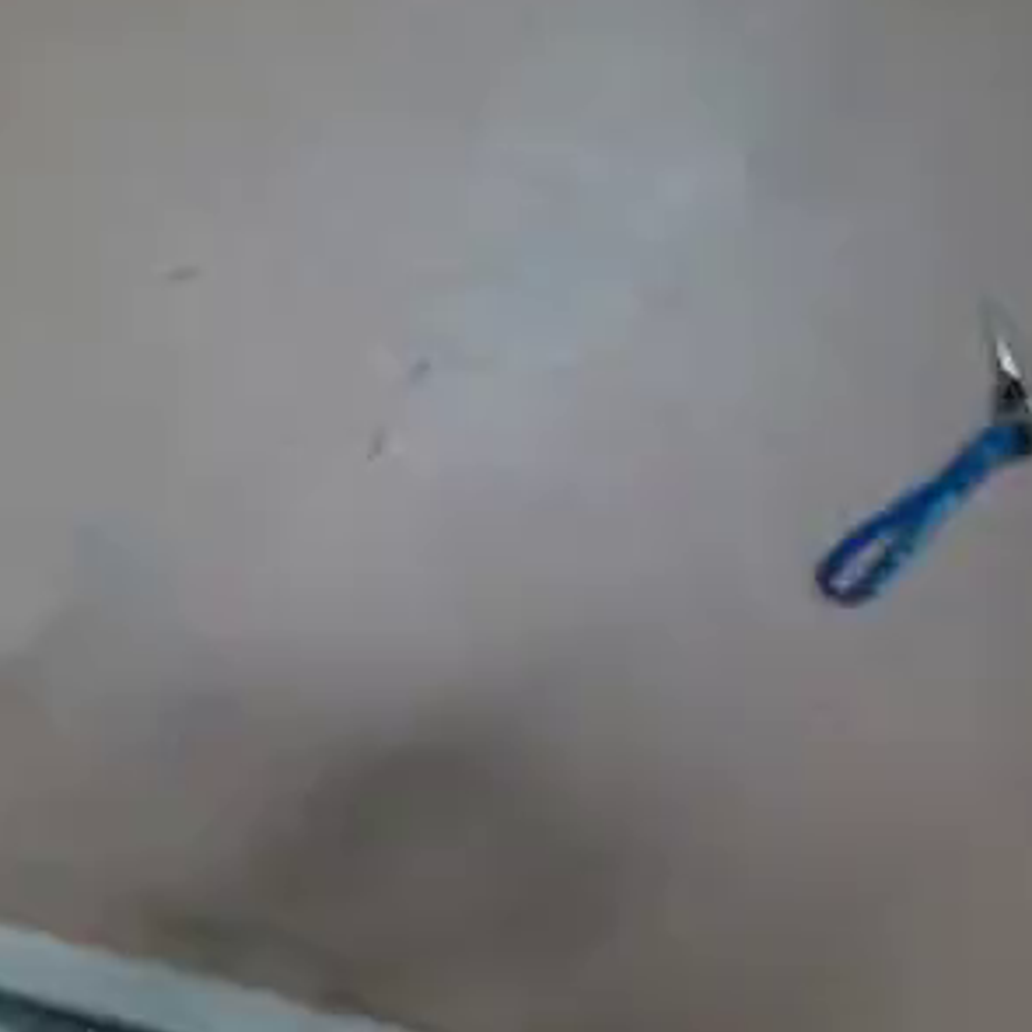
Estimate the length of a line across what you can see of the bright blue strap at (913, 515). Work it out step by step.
Physical size ~ 10.3 cm
Opposite edges: (830, 595), (1012, 421)
Apparent size = sqrt((1012 - 830)**2 + (595 - 421)**2) = 252 px
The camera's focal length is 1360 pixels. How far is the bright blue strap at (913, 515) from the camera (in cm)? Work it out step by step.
Depth = focal length * physical size / apparent size = 1360 * 10.3 / 252 = 55.6 cm
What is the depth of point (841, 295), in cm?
54.9
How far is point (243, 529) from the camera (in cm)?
56.2
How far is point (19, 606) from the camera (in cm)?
56.6
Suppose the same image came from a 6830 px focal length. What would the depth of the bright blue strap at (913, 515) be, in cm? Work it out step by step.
Depth = focal length * physical size / apparent size = 6830 * 10.3 / 252 = 279.2 cm
